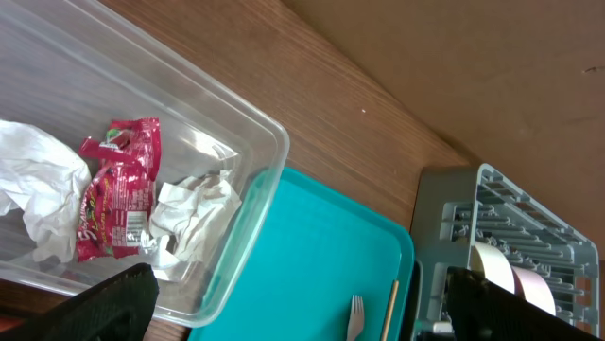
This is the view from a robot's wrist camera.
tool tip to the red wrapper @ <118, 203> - 257 millimetres
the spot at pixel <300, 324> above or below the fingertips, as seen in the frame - below
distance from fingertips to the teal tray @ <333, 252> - 346 millimetres
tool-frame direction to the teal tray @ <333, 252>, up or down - down
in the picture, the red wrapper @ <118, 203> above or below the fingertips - above
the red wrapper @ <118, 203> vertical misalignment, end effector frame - 80 millimetres down
